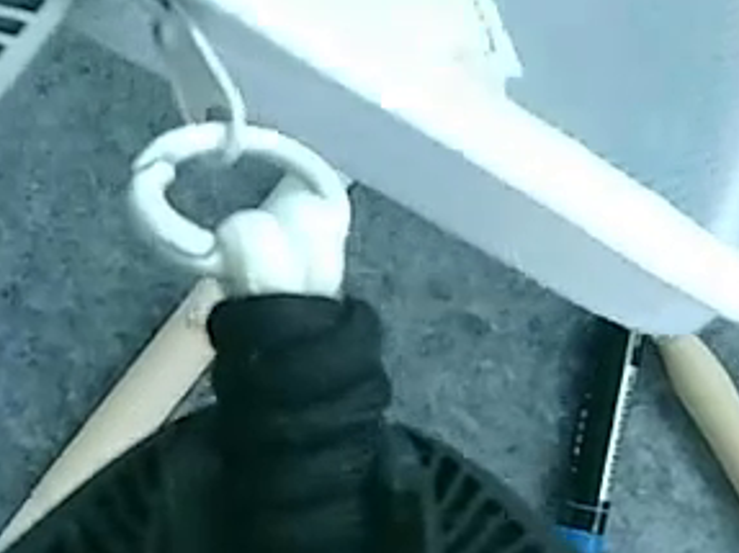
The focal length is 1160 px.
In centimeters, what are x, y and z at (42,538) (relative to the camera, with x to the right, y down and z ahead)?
(-2.9, 2.3, 10.3)

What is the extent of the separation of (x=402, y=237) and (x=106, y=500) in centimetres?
14.4

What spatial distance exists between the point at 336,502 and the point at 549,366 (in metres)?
0.138

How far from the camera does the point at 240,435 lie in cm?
11.4

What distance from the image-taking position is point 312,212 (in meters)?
0.116

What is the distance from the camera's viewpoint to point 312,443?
0.112 meters

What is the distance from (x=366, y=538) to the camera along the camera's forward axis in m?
0.117

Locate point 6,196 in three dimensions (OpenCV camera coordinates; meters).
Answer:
(-0.076, -0.017, 0.244)

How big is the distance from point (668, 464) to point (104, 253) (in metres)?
0.127

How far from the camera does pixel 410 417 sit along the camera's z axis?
0.245 metres

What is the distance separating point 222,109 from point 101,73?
0.394 ft

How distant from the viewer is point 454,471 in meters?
0.117

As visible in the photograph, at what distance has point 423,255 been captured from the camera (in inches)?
9.70

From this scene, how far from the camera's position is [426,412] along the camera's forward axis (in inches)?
9.64

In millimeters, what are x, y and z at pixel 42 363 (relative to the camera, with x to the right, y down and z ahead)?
(-68, 18, 243)

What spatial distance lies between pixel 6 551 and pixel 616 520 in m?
0.169

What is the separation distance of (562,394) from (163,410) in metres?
0.083

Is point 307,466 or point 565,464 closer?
point 307,466

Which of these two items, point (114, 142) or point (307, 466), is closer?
point (307, 466)

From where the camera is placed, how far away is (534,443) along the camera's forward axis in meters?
0.245
